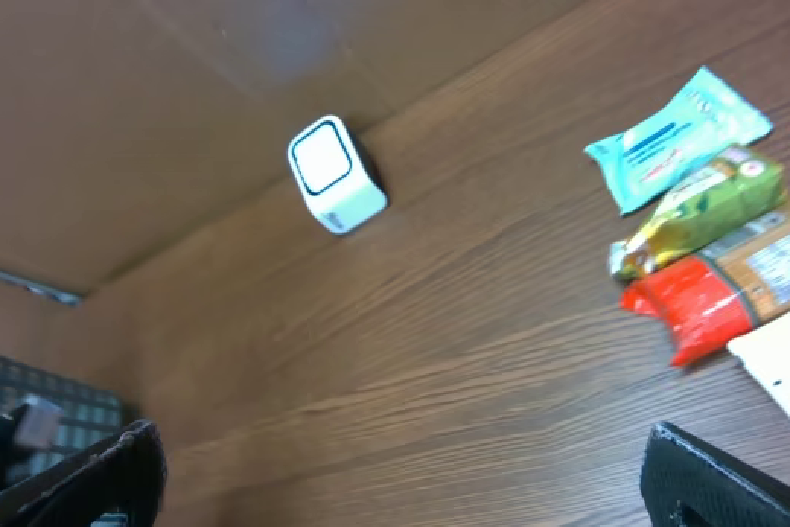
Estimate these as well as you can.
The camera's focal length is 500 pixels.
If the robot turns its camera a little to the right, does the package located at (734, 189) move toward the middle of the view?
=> yes
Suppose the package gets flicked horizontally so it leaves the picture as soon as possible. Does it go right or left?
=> right
